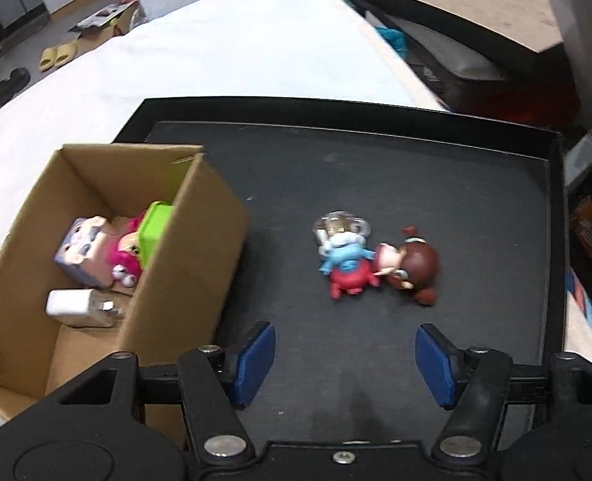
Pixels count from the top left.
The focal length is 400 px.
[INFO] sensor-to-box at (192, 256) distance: 235 mm
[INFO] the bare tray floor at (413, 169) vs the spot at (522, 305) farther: The bare tray floor at (413, 169)
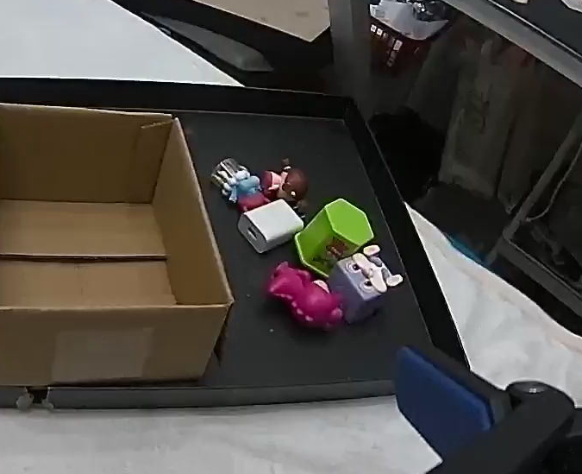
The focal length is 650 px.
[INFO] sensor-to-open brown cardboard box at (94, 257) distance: 508 mm
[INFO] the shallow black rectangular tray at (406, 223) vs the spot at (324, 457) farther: The shallow black rectangular tray at (406, 223)
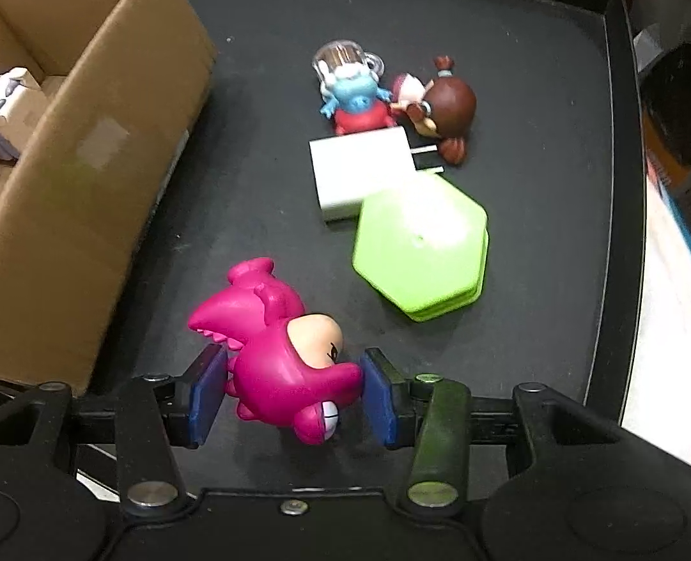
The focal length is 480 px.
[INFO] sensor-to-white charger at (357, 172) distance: 216 mm
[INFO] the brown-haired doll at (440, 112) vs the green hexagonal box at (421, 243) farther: The brown-haired doll
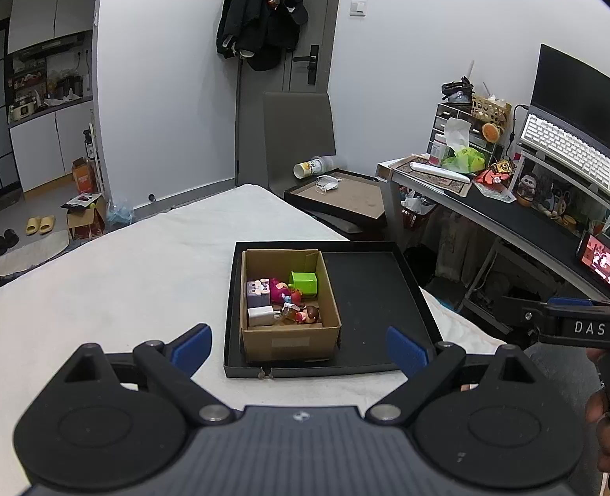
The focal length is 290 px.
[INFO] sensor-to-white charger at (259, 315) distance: 517 mm
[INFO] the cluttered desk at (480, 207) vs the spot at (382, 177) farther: The spot at (382, 177)
